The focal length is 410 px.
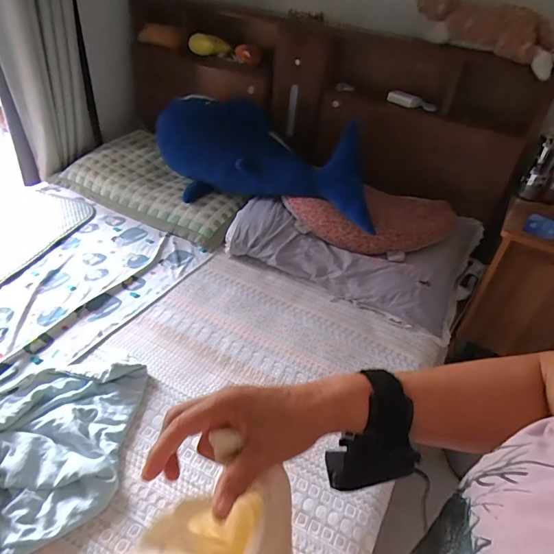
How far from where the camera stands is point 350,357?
41.32 inches

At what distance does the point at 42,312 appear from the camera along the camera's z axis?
1045 mm

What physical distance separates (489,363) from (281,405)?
0.19 m

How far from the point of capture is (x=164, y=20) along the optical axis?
139.3 cm

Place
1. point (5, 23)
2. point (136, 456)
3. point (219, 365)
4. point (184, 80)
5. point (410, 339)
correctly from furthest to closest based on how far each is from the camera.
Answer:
point (184, 80) → point (5, 23) → point (410, 339) → point (219, 365) → point (136, 456)

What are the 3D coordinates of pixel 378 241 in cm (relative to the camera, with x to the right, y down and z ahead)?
(28.8, -10.2, 116.7)

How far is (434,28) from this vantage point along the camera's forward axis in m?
1.17

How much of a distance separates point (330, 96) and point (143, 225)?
73.8cm

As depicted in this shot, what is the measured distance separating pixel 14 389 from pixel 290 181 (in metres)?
0.88

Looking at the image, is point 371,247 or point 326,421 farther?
point 371,247

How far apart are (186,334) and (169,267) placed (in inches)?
10.62

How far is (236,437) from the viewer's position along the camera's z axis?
11.49 inches

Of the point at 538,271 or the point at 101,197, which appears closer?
the point at 538,271

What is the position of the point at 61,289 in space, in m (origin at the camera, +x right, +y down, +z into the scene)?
(-0.584, 0.034, 1.113)

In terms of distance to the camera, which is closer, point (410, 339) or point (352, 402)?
point (352, 402)

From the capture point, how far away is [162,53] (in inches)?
59.24

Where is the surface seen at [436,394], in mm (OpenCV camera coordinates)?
(129, 95, 332)

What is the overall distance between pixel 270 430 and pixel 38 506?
2.048 feet

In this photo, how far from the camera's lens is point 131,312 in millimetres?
1082

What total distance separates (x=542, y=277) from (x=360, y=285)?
0.47 meters

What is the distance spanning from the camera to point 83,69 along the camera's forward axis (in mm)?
1437

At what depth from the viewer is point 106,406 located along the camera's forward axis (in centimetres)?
84.3

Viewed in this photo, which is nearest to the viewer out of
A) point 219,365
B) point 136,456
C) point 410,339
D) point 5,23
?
point 136,456
